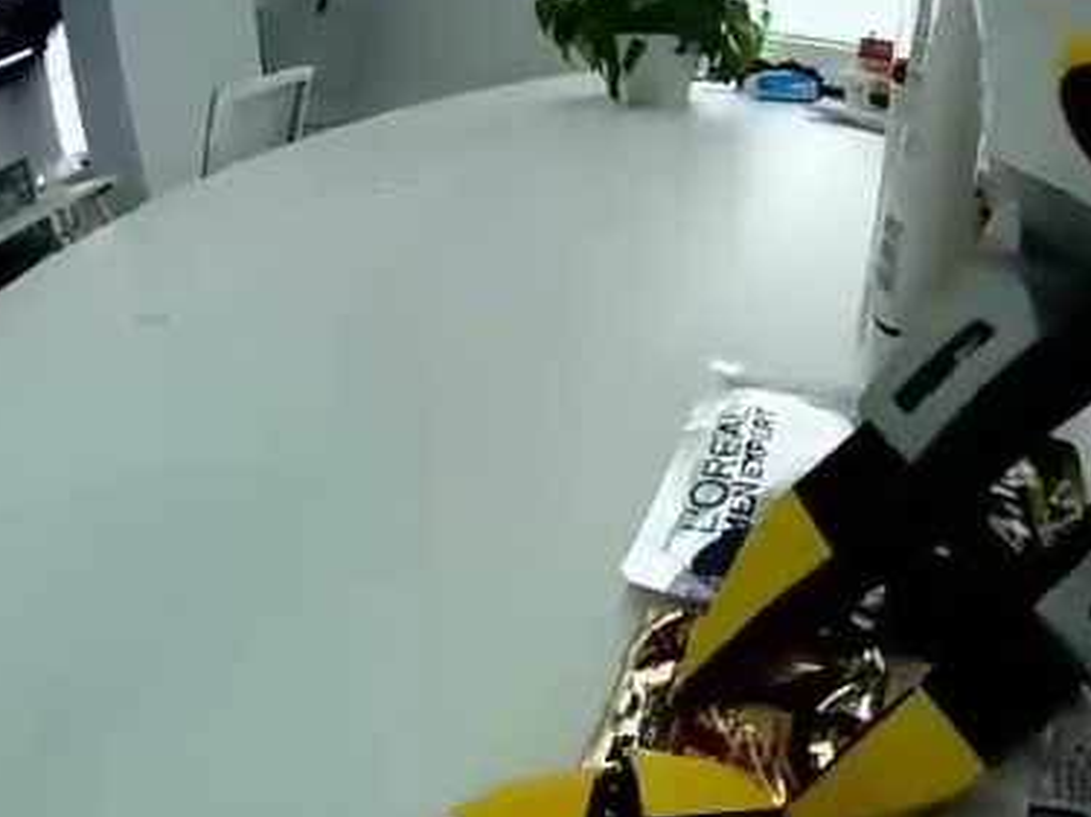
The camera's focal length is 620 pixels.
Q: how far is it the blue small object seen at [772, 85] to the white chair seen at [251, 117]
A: approx. 103.2 cm
